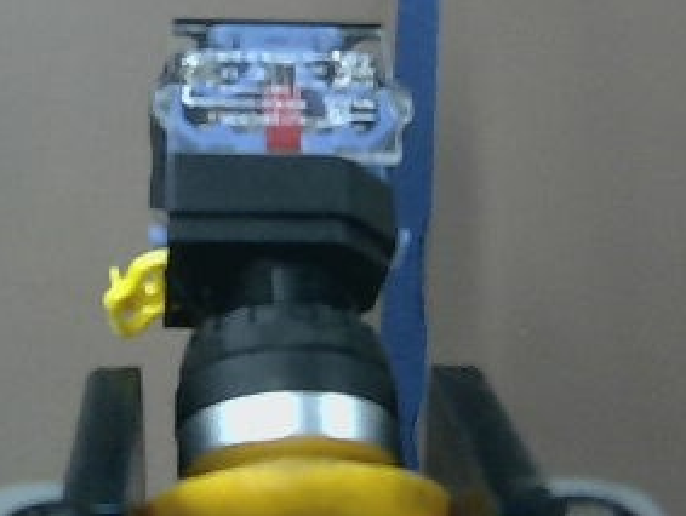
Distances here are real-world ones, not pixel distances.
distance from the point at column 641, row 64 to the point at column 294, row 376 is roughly 157 mm
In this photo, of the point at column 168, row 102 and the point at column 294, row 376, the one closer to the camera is the point at column 294, row 376.
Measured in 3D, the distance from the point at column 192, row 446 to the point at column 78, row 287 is 99 mm.
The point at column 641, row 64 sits 265 mm from the camera.
